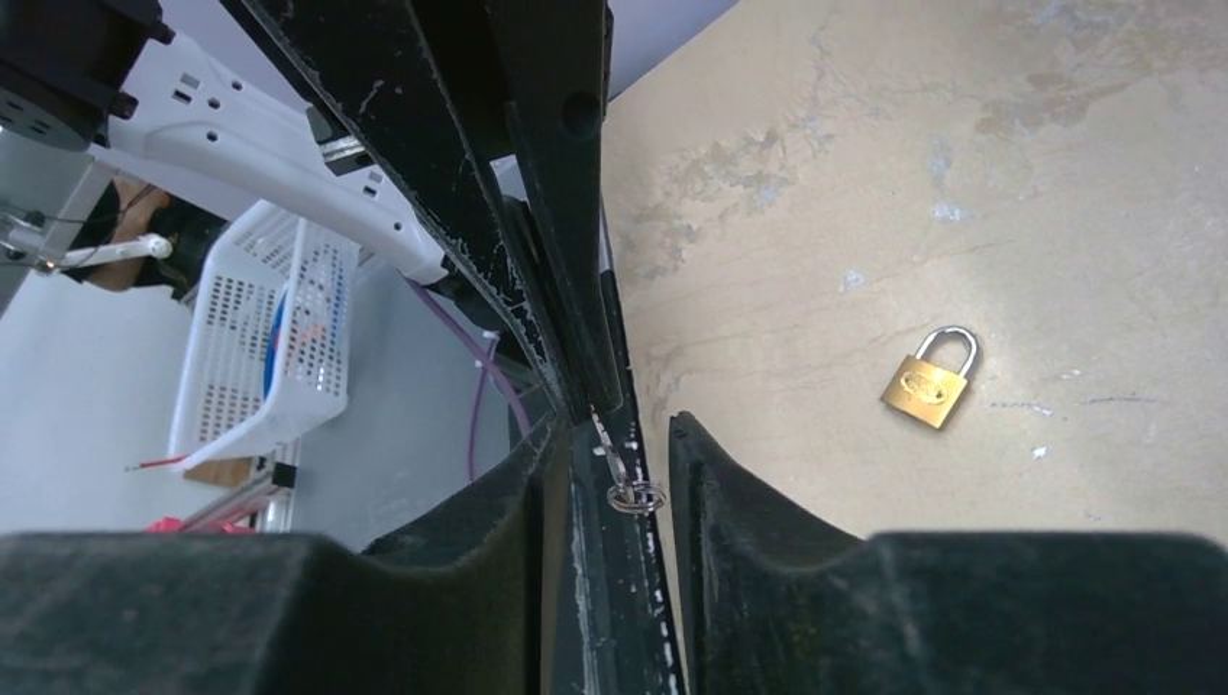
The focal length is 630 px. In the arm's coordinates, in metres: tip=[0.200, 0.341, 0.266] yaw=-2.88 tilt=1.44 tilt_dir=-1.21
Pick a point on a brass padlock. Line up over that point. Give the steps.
Brass padlock: pixel (930, 380)
Going straight down, the gripper lands at: (920, 575)
Gap right in the picture ≈ 0.030 m
Gap up in the picture ≈ 0.100 m
Picture right, in the arm's axes = (cos(yaw), sin(yaw)) = (cos(-2.88), sin(-2.88)) = (-0.966, -0.259)
Picture up, in the arm's axes = (-sin(yaw), cos(yaw)) = (0.259, -0.966)
Move = gap right × picture right + gap up × picture up = 0.030 × (-0.966, -0.259) + 0.100 × (0.259, -0.966) = (-0.003, -0.104) m
Target = tip + move = (0.200, 0.341) + (-0.003, -0.104) = (0.197, 0.237) m
Length of the move = √((-0.003)² + (-0.104)²) = 0.104 m
Lined up already (within 0.02 m)? 0.104 ≥ 0.02, so no
